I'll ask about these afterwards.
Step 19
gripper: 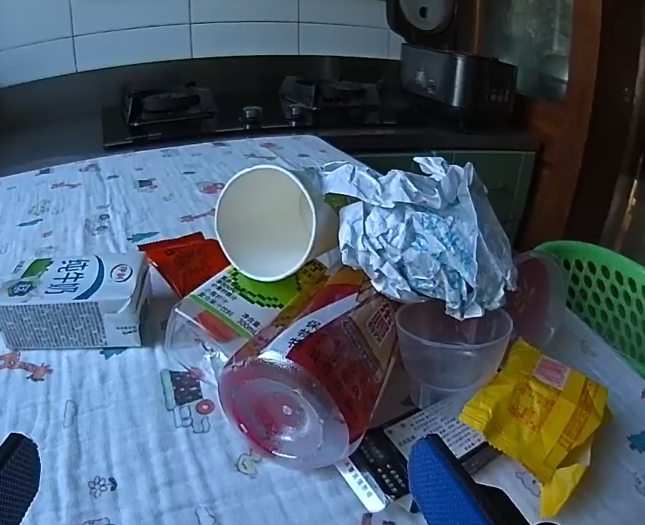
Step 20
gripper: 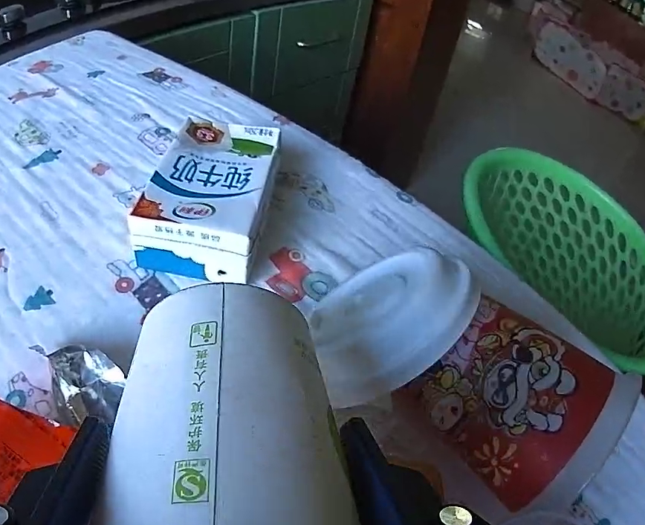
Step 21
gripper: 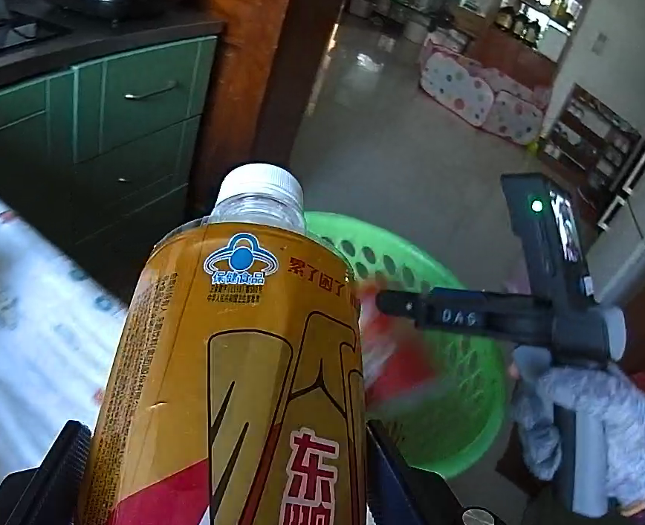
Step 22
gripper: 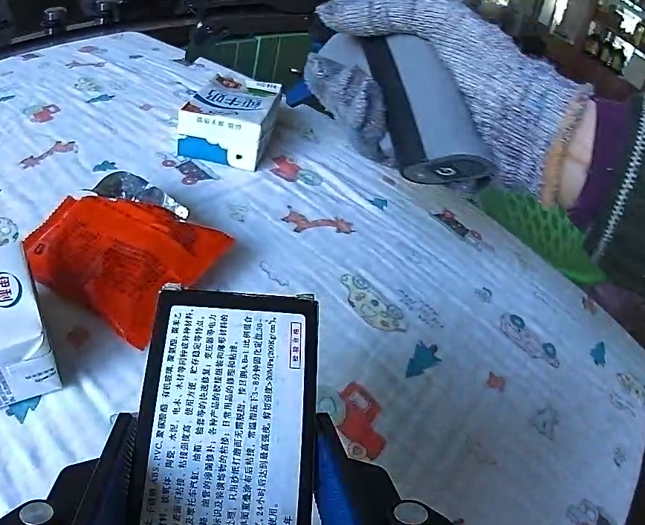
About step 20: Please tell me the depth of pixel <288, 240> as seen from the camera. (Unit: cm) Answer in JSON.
{"result_cm": 27.9}

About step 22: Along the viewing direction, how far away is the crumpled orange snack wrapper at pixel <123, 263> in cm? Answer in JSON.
{"result_cm": 21.9}

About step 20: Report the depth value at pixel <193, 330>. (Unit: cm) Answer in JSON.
{"result_cm": 10.6}

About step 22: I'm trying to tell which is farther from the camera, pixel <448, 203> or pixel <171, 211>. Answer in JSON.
{"result": "pixel <448, 203>"}

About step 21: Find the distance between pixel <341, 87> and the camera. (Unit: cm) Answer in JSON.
{"result_cm": 312.7}

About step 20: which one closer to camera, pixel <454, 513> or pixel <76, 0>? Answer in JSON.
{"result": "pixel <454, 513>"}

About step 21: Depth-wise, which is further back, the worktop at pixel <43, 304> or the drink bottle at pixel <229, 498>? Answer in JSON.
{"result": "worktop"}

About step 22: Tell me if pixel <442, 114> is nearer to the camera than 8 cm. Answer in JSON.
{"result": false}

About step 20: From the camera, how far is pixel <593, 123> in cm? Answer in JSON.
{"result_cm": 282.6}

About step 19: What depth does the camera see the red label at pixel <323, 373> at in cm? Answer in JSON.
{"result_cm": 18.7}

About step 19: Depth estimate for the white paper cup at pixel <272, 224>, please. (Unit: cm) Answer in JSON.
{"result_cm": 27.6}

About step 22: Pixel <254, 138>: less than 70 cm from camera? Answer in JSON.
{"result": true}

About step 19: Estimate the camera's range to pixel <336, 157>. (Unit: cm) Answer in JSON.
{"result_cm": 69.5}

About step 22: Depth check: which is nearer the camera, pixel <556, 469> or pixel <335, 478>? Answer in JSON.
{"result": "pixel <335, 478>"}

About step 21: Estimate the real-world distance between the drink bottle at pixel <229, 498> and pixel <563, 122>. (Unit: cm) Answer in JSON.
{"result_cm": 436.0}

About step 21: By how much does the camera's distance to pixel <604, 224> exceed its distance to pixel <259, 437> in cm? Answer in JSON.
{"result_cm": 176.9}

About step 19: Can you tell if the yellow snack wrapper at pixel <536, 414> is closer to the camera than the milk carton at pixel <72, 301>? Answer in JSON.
{"result": true}

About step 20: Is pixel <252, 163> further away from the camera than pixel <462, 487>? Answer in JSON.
{"result": true}

